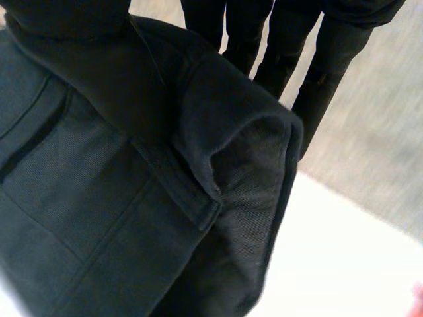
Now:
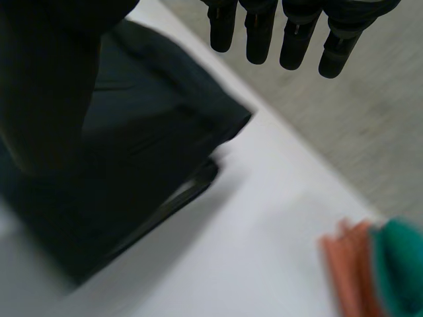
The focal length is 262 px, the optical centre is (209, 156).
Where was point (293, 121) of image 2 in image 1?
[322, 182]
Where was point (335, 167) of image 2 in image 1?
[377, 218]
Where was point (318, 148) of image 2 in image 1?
[354, 203]
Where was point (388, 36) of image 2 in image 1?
[387, 93]
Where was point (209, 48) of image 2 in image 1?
hidden
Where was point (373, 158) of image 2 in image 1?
[413, 203]
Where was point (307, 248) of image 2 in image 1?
out of view
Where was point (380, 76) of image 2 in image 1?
[393, 128]
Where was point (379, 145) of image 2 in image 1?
[414, 189]
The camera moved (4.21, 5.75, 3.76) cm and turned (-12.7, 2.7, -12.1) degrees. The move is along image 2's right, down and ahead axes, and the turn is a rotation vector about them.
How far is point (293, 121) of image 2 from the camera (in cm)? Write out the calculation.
Same point in image 1: (322, 182)
Lens distortion: small
Without the rotation = (322, 182) rotated by (12.7, -2.7, 12.1) degrees = (305, 146)
Shift in y = 146 - 121 = 25 px
Pixels from centre = 146 - 156 = -10 px
Depth = (focal length × move down - pixels from centre × move ahead) / shift = (262 × 5.75 - (-10) × 3.76) / 25 = (1506.5 - (-37.6)) / 25 = 1544.1 / 25 = 61.8 cm
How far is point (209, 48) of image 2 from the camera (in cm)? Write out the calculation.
Same point in image 1: hidden, so can't triangulate
Depth ≈ 64.8 cm
